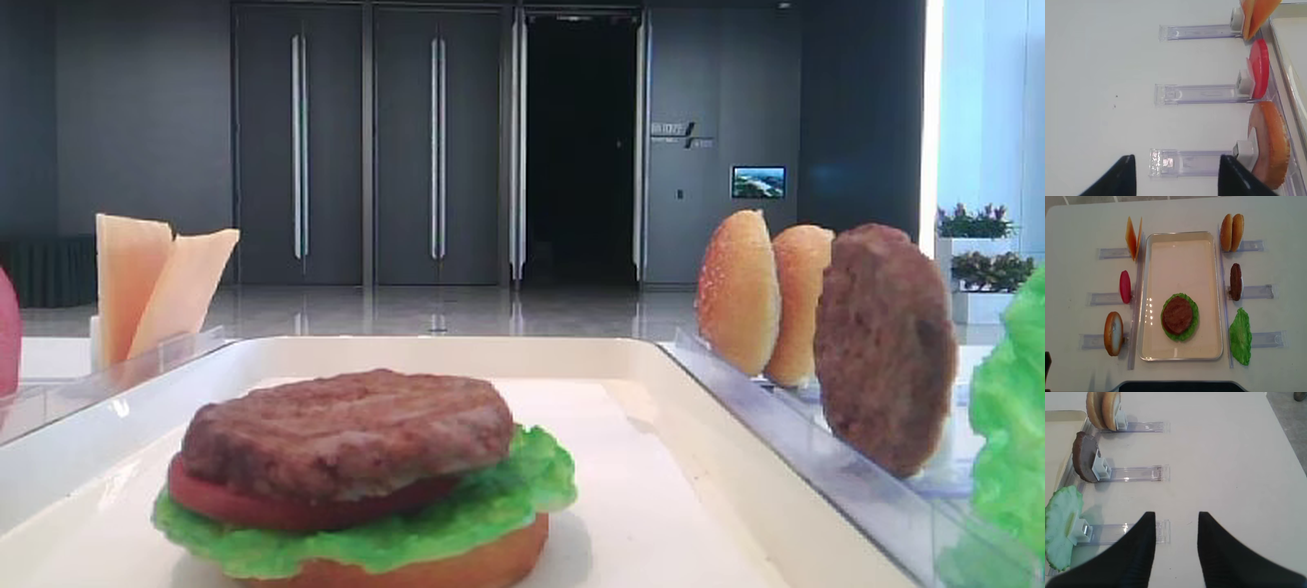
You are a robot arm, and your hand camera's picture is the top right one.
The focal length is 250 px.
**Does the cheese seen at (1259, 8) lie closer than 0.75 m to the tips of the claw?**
Yes

